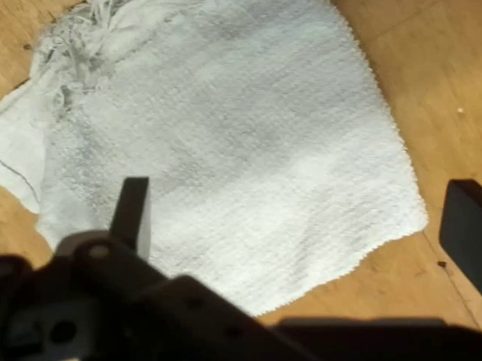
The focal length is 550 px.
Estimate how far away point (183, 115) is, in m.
0.309
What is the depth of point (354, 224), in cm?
32.6
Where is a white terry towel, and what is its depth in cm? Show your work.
Location: (201, 89)
Edge pixels: (44, 236), (360, 49)
Size in pixels = sqrt((360 - 44)^2 + (236 - 49)^2) = 367 px
Actual size ≈ 21.4 cm
Depth = focal length * actual size / size in pixels = 550 * 21.4 / 367 = 32.1 cm
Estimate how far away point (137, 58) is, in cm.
30.0
